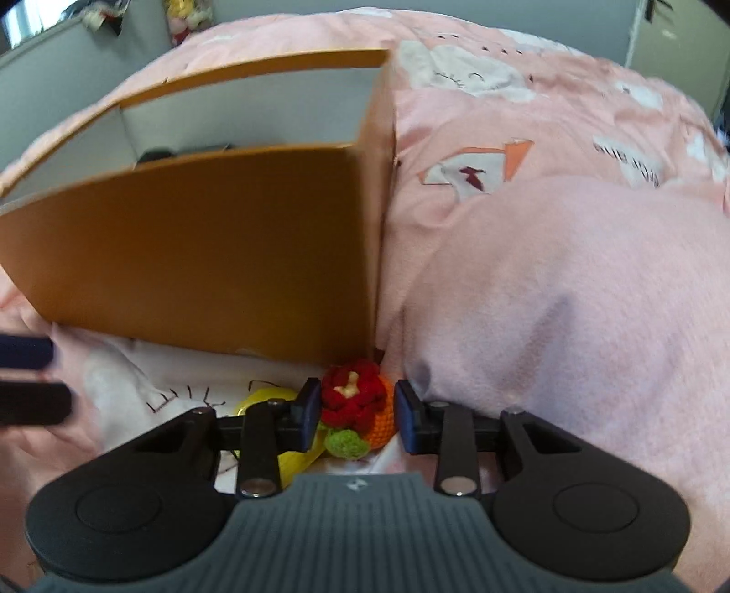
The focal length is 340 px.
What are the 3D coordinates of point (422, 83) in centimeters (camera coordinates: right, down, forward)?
(8.4, -30.6, 39.0)

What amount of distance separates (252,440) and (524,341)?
81 mm

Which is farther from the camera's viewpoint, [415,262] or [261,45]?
[261,45]

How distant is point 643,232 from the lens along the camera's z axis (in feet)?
0.288

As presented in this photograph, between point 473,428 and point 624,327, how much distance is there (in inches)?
2.02

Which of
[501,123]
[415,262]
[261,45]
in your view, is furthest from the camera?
[261,45]

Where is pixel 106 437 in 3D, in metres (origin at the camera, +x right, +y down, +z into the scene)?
(-0.159, 0.081, 0.158)

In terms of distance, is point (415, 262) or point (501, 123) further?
point (501, 123)

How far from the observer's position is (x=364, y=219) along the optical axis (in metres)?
0.107

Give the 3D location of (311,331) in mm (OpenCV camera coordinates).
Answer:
(-22, 11, 155)

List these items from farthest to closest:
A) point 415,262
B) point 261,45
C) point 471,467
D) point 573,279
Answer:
1. point 261,45
2. point 415,262
3. point 573,279
4. point 471,467

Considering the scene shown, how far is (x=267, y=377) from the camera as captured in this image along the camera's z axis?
186mm

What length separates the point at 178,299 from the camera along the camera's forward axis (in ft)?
0.484

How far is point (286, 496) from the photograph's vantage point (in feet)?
0.175

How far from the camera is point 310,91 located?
253 millimetres

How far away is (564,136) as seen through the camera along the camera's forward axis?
24.9cm

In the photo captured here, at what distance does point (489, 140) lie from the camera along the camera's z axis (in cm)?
23.3

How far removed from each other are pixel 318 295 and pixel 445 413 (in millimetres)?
67

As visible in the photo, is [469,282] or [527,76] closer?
[469,282]

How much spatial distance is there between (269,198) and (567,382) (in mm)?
103

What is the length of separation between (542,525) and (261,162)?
0.108 meters

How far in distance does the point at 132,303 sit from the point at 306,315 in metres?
0.102

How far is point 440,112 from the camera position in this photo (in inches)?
11.97
